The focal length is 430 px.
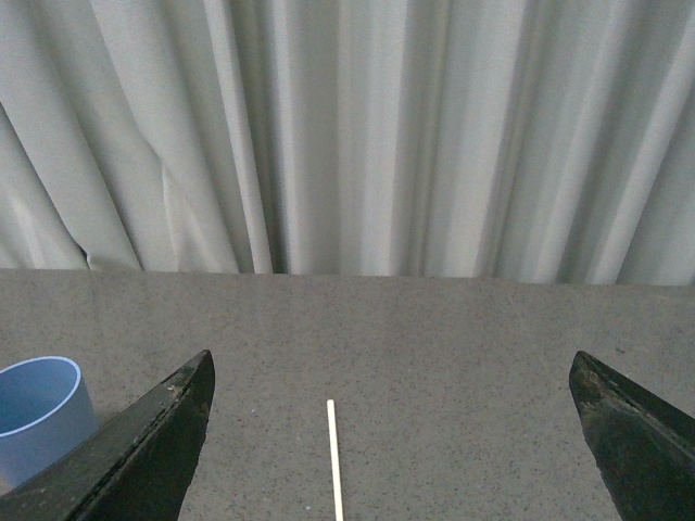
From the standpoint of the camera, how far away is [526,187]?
0.647 m

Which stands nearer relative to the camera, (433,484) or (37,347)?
(433,484)

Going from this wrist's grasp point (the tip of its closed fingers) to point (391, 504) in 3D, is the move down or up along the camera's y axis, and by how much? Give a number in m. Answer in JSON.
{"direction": "down", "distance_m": 0.177}

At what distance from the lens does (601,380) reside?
0.289ft

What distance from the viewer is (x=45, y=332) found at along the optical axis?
0.550 meters

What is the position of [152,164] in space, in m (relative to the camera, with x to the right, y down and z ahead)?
(-0.278, -0.144, 0.612)

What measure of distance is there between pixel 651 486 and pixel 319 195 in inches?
23.59

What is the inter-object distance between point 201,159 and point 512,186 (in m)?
0.450

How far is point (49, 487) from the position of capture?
6.1 cm

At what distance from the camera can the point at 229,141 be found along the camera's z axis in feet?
1.980

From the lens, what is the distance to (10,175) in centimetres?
59.9

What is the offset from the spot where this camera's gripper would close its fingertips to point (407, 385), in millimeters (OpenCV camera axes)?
(58, 109, 373)

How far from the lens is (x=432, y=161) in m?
0.639

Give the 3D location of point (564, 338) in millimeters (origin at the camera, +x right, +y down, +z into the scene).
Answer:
(275, 92, 547)

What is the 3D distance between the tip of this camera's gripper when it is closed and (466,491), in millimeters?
332

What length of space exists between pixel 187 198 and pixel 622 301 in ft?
2.103

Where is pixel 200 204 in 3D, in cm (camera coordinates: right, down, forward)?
(-20.9, -8.7, 61.1)

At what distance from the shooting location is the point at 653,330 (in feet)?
1.842

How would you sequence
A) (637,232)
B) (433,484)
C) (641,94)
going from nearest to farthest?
(433,484), (641,94), (637,232)

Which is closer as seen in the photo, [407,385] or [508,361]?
[407,385]

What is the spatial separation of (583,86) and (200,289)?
1.926 feet

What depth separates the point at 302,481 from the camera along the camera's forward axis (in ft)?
1.230

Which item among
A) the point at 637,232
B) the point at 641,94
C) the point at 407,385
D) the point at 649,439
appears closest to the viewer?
the point at 649,439

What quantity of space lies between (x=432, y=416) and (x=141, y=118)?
494mm

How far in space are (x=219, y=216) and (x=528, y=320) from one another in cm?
45.8

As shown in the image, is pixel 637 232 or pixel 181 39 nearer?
pixel 181 39

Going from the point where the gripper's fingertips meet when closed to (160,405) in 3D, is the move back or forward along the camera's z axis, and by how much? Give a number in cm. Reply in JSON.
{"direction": "back", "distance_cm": 2.3}
